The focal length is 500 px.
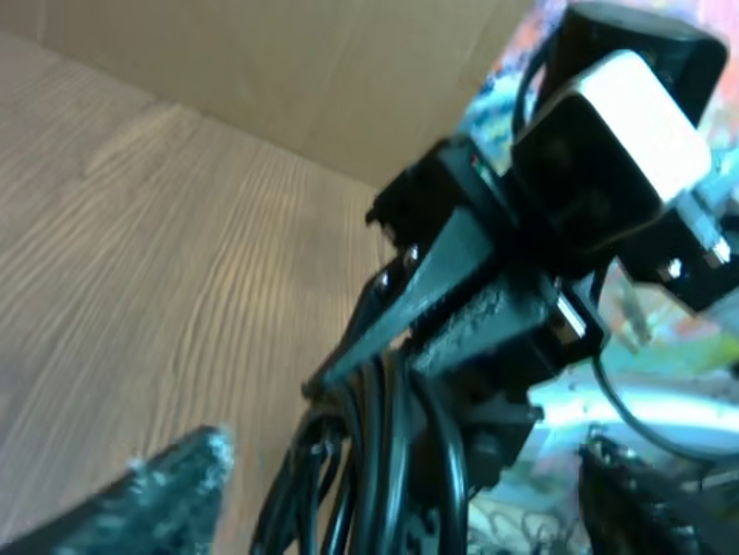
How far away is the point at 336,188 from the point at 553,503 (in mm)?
1297

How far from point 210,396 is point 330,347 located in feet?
0.476

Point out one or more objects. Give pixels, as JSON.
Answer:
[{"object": "cables", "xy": [393, 461]}]

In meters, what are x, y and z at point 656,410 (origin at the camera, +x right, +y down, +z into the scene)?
(0.213, 0.099, 0.354)

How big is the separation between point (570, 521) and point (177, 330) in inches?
60.78

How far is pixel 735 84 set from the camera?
73.2 centimetres

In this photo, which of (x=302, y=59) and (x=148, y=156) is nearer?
(x=148, y=156)

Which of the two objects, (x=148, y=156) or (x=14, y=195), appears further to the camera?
(x=148, y=156)

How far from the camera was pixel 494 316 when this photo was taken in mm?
165

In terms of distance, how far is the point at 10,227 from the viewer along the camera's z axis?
485 millimetres

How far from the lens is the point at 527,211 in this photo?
18.1 centimetres

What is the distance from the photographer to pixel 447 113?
783 mm

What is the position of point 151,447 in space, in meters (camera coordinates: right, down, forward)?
(-0.165, 0.129, 0.392)

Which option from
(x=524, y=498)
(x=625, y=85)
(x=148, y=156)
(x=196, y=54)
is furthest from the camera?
(x=524, y=498)

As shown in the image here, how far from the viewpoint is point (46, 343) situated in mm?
418

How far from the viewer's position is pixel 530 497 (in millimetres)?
1524

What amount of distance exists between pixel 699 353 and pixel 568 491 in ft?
2.151

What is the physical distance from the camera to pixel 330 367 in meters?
0.148
